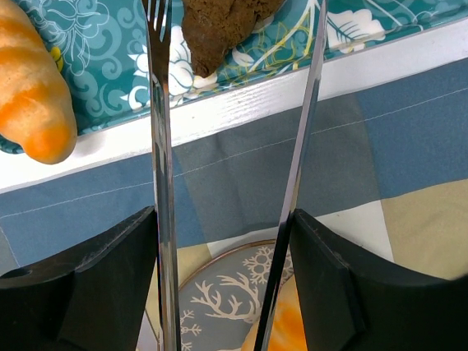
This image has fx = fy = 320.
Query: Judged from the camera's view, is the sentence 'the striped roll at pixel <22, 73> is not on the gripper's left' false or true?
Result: false
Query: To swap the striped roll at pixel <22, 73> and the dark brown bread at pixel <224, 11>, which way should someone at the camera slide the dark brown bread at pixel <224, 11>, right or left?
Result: left
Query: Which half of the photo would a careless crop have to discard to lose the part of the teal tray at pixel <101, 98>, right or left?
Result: left
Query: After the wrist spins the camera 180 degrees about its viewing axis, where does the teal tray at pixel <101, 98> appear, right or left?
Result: right
